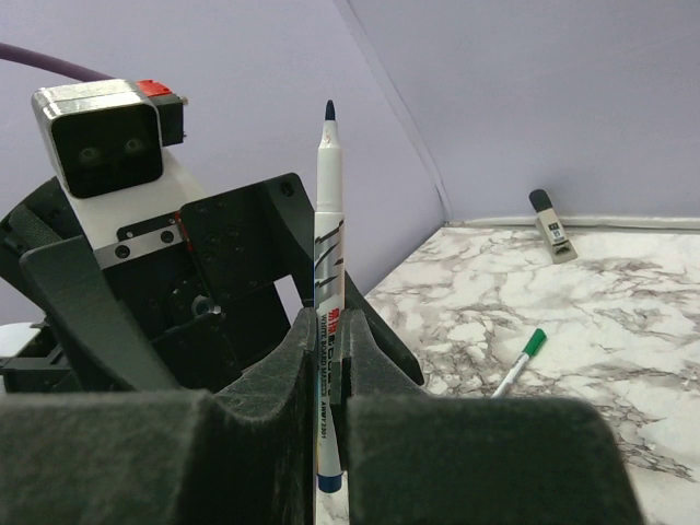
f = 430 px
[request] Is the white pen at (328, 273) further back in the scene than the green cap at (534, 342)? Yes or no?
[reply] no
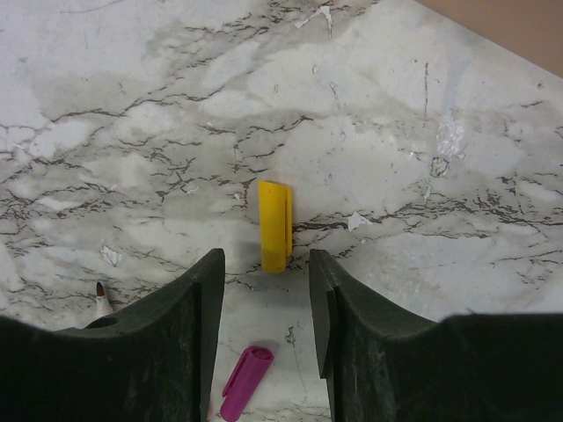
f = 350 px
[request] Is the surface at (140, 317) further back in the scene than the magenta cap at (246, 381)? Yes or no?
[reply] no
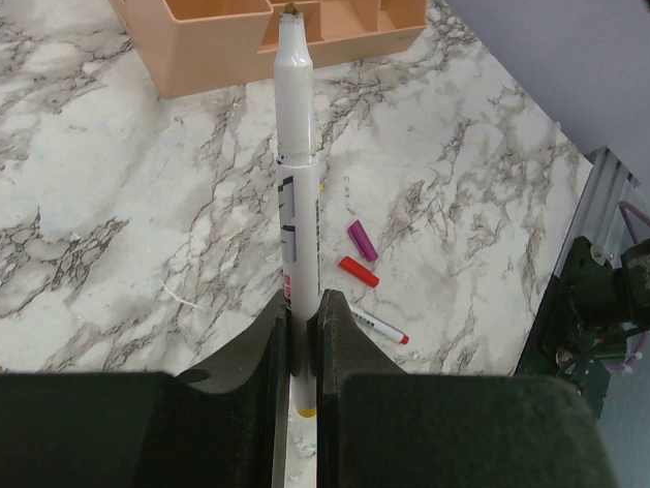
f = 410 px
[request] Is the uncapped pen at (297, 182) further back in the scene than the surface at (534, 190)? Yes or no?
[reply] no
